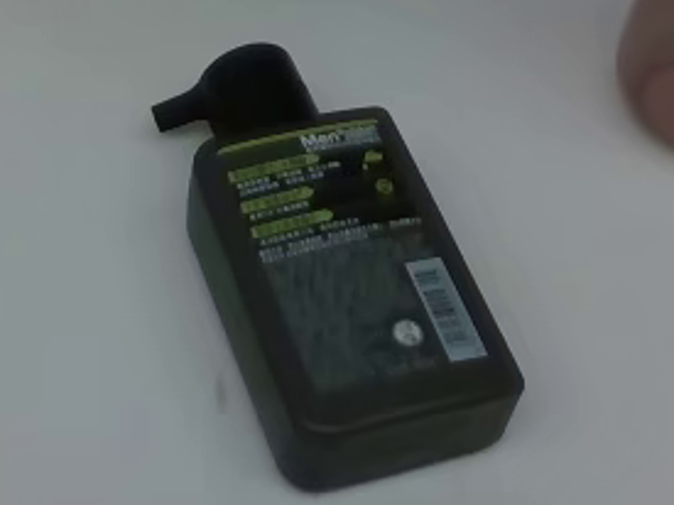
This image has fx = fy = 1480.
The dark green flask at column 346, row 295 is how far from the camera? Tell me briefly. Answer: Estimated at 40 cm.
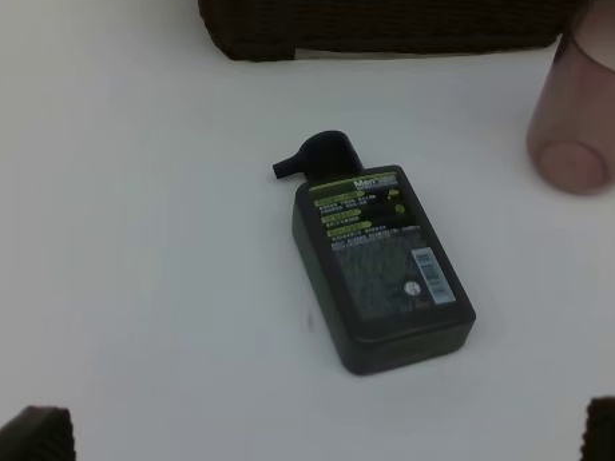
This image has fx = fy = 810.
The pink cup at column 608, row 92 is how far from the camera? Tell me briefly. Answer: Estimated at 41 cm.
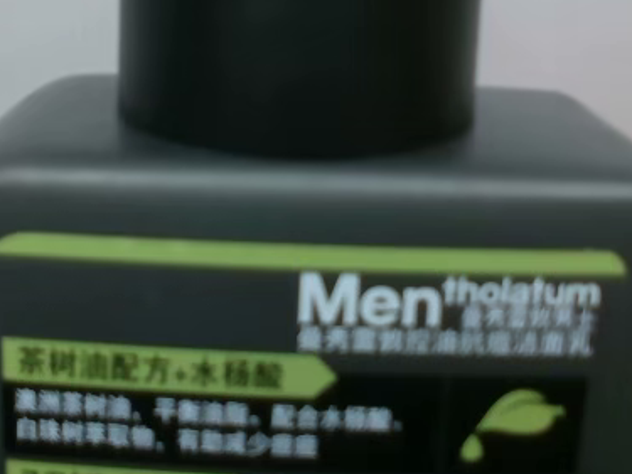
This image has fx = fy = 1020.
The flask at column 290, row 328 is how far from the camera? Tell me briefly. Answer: Estimated at 7 cm.
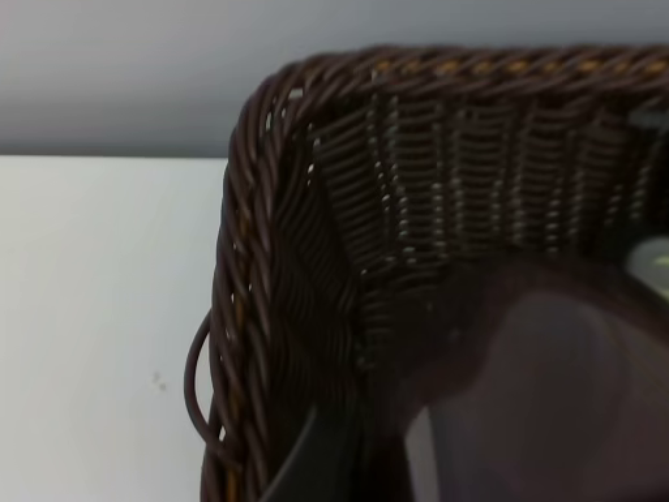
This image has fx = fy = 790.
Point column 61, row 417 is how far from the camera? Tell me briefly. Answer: Estimated at 28 cm.
